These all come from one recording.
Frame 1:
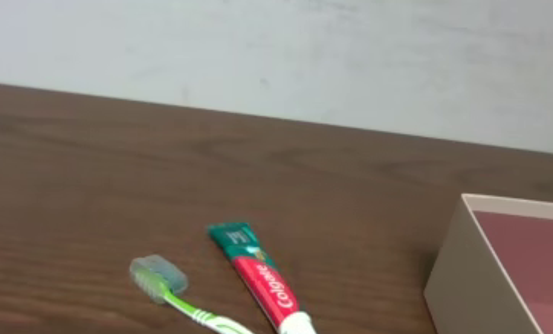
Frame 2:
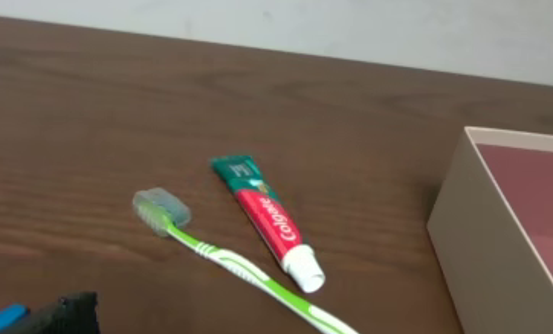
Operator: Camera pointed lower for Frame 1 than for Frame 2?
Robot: no
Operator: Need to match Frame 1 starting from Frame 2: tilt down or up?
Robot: up
